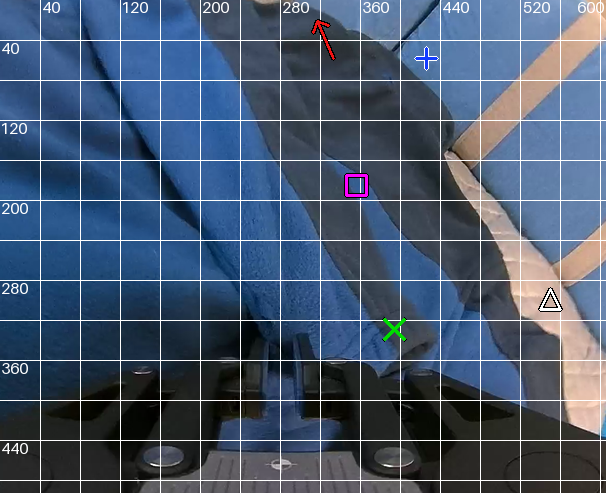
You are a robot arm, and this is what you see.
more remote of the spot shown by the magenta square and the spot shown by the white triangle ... spot shown by the white triangle
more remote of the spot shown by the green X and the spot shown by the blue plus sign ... spot shown by the blue plus sign
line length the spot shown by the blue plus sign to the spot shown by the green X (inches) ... 17.5
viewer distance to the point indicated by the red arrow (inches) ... 15.9
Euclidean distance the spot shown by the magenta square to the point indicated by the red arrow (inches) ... 8.8
